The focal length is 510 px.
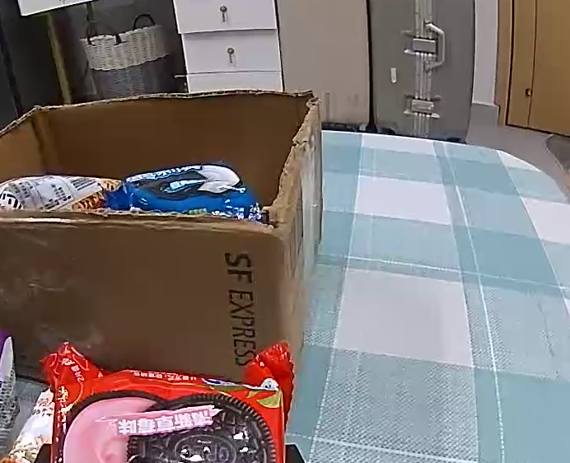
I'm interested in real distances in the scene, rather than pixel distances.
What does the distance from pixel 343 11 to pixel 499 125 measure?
3.300ft

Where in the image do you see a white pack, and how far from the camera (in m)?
[28, 195], 0.247 m

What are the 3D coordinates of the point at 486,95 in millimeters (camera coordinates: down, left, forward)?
(-712, -1036, 2371)

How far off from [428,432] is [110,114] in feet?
0.95

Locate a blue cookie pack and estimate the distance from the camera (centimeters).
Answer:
(187, 192), 22.7 centimeters

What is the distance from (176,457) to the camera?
8.8cm

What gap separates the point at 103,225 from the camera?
0.603 feet

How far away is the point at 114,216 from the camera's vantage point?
0.604 ft

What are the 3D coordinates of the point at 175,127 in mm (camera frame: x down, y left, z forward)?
(-73, 72, 338)

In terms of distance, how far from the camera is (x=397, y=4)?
173.9 cm

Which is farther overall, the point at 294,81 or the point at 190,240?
the point at 294,81

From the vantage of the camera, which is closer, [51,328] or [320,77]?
[51,328]

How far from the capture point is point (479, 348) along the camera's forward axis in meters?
0.28

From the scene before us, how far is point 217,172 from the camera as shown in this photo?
248mm

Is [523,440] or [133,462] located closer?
[133,462]

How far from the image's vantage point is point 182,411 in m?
0.10

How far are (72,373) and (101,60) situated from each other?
93.45 inches

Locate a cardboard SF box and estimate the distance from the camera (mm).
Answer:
(113, 273), 195 mm

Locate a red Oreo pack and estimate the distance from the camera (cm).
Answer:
[165, 462], 8.7 cm

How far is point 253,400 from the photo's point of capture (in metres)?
0.10

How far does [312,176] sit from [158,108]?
130 millimetres
